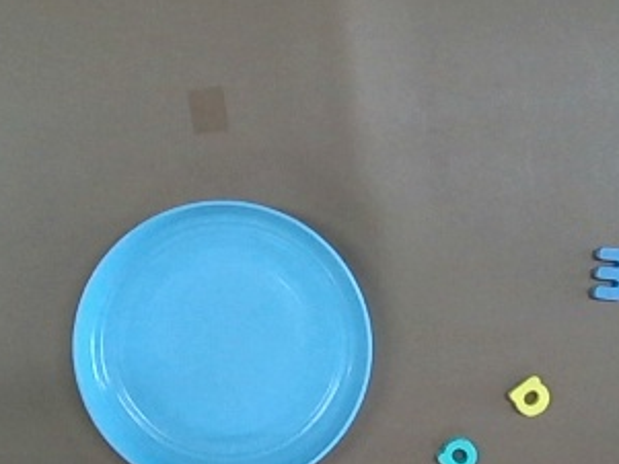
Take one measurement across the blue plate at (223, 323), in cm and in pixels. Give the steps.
Actual span: about 19.8 cm
Edge pixels: (73, 348), (371, 348)
Span in pixels = 371 - 73 = 298 px
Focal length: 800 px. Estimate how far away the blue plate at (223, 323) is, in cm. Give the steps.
Depth = focal length * actual span / span in pixels = 800 * 19.8 / 298 = 53.2 cm
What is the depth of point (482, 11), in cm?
54.5
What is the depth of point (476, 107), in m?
0.550
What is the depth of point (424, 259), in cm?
55.7
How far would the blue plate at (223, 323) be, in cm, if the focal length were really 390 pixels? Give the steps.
Depth = focal length * actual span / span in pixels = 390 * 19.8 / 298 = 25.9 cm
